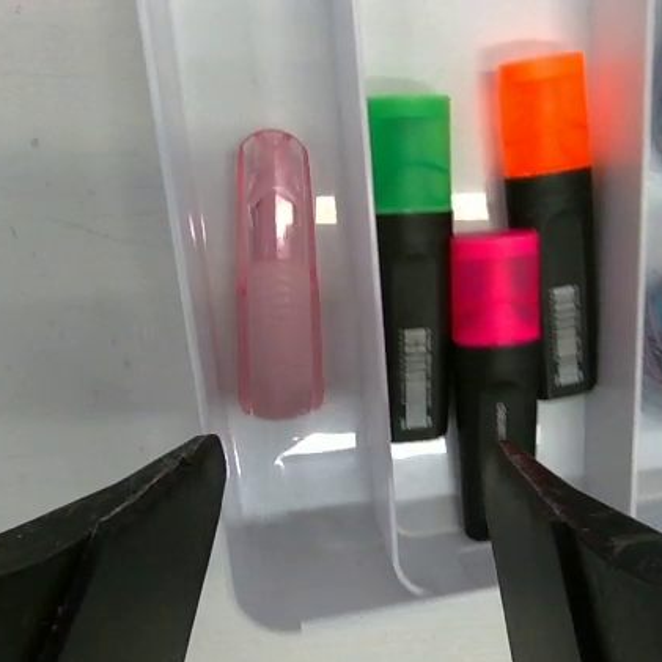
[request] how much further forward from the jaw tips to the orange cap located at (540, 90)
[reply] 96 millimeters more.
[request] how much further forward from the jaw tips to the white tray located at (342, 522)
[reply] 18 millimeters more.
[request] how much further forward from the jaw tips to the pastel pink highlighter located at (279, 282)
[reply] 58 millimeters more.
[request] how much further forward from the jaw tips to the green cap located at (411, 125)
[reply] 83 millimeters more.
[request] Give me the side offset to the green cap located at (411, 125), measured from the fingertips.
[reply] For the green cap located at (411, 125): 15 millimeters to the right.
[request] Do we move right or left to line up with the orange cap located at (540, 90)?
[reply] Right.
